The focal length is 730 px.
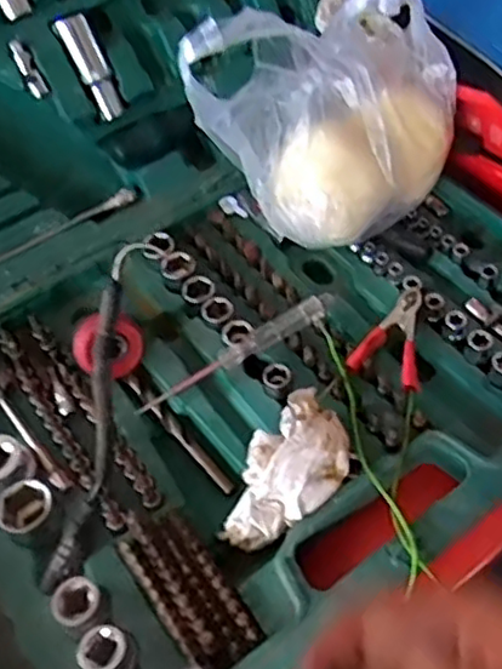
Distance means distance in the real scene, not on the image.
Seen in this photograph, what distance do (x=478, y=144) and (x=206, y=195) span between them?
23.2cm

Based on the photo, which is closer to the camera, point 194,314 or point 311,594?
point 311,594

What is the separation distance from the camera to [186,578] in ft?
1.354

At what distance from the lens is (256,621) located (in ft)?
1.308

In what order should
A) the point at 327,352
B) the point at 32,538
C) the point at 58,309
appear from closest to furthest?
the point at 32,538 → the point at 327,352 → the point at 58,309

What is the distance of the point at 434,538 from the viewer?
409 millimetres

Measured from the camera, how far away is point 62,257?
0.556 metres

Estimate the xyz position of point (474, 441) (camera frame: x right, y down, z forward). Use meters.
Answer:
(0.137, 0.065, 0.449)

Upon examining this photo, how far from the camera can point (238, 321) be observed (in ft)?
1.682

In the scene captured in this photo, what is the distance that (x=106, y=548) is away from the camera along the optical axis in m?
0.436

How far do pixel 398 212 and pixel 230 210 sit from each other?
132mm

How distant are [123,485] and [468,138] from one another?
1.303 ft

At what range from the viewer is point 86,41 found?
542mm

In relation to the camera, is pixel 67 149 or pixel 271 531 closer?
pixel 271 531

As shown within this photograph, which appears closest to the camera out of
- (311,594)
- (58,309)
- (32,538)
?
(311,594)

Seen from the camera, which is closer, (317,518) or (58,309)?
(317,518)

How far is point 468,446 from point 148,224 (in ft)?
0.952

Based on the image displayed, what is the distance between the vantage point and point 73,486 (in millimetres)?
461

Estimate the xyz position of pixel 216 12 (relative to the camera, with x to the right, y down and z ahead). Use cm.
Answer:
(-2.9, -26.8, 59.4)

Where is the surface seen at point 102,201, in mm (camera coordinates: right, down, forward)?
(-119, -107, 588)

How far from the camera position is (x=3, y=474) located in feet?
1.492

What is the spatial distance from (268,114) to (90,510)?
28.4 cm

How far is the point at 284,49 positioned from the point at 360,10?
6.0 centimetres
